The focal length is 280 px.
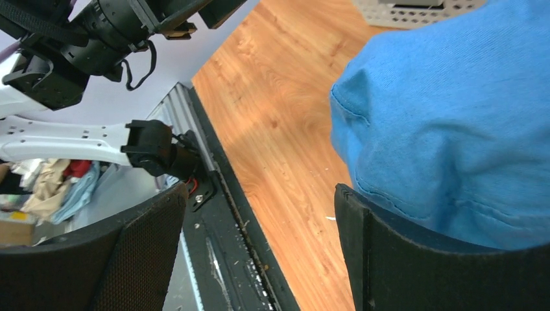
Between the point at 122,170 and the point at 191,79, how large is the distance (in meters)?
0.320

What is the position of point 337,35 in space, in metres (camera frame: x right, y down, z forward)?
(0.116, -0.211, 0.493)

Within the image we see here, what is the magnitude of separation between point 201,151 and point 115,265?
53.2 cm

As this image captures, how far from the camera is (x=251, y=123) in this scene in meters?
0.544

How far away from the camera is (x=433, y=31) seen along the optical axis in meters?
0.123

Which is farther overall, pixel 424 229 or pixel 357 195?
pixel 357 195

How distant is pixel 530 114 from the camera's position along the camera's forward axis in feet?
0.302

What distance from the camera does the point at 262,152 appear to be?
49.9 centimetres

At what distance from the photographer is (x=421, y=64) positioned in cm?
11.8

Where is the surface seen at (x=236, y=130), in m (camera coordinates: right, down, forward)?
(-0.072, -0.047, 0.561)

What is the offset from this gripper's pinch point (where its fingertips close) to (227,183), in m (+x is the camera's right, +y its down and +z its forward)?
(-0.079, 0.036, 0.382)

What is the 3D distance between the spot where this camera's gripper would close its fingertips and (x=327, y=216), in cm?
25.6

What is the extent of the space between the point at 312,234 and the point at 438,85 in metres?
0.309

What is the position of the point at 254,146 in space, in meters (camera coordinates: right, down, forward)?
(-0.033, -0.013, 0.514)

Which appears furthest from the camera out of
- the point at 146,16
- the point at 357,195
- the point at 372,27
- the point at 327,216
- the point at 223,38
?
the point at 223,38

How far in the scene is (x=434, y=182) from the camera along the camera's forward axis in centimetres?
11.9

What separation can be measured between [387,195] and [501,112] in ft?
0.181

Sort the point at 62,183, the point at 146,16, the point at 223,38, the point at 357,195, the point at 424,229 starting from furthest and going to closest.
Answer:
the point at 62,183 > the point at 223,38 > the point at 146,16 > the point at 357,195 > the point at 424,229

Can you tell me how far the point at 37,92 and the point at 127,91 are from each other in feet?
1.442

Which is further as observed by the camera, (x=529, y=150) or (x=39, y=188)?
(x=39, y=188)

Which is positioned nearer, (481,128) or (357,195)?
(481,128)

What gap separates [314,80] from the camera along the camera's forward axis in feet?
1.593

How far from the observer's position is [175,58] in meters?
0.728

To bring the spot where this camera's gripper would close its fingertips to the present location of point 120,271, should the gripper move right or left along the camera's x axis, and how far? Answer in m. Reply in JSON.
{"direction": "left", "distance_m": 0.040}

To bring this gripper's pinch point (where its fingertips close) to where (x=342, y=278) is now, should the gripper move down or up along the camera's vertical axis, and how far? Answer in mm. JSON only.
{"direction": "down", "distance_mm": 134}

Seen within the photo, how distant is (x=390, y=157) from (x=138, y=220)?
10.5 centimetres

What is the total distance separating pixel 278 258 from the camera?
0.402 metres
